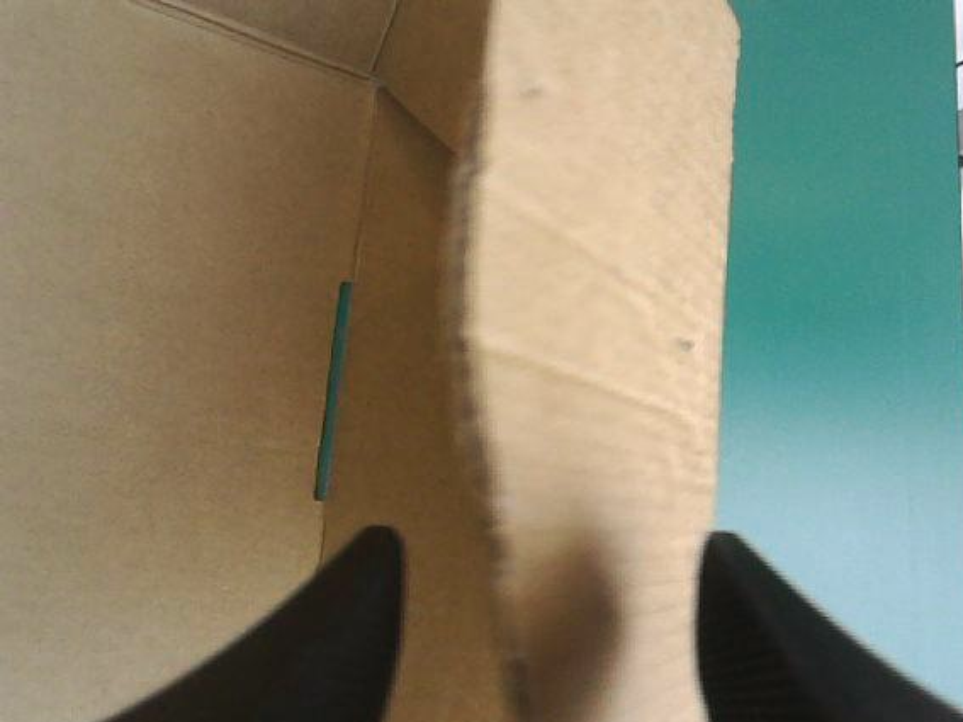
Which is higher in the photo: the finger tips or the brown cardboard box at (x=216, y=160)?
the brown cardboard box at (x=216, y=160)
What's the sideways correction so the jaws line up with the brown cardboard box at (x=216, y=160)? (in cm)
left: 8.3
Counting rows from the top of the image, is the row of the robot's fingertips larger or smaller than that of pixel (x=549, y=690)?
smaller
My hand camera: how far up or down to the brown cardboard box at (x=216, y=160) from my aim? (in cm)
up: 4.7
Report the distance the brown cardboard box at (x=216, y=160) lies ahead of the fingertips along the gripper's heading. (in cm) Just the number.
11.2
